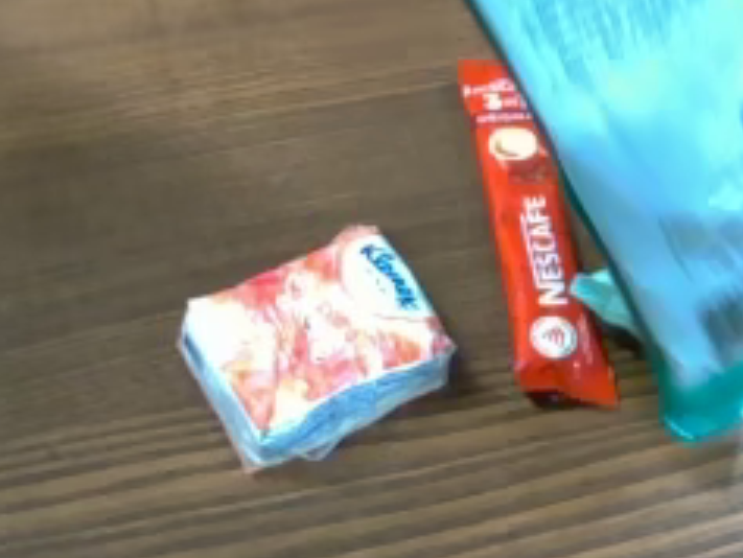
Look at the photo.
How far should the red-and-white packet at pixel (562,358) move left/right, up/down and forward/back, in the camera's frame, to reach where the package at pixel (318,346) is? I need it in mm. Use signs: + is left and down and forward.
+77, -6, -19
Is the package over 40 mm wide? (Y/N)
Y
